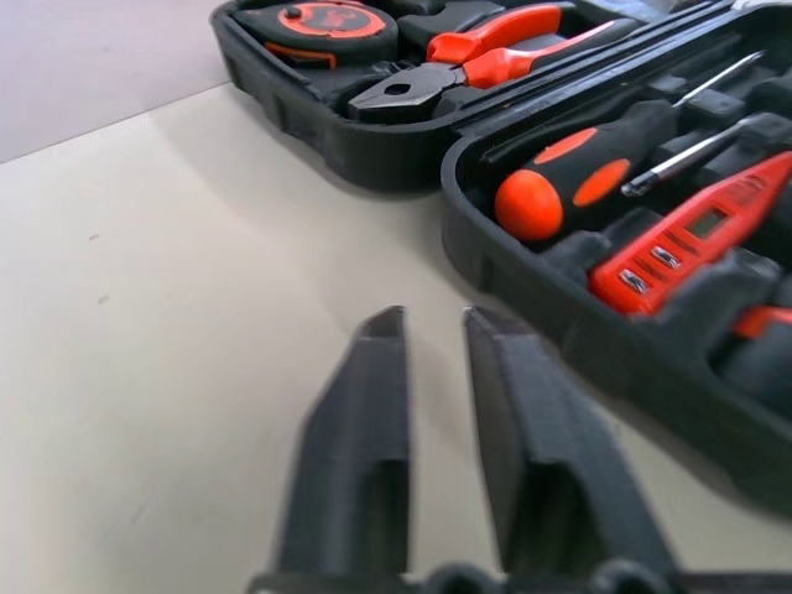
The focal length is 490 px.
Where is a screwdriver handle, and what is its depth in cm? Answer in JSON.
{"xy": [548, 194], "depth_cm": 14.2}
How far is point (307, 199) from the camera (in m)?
0.176
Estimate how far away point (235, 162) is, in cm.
18.6
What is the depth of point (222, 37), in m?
0.198
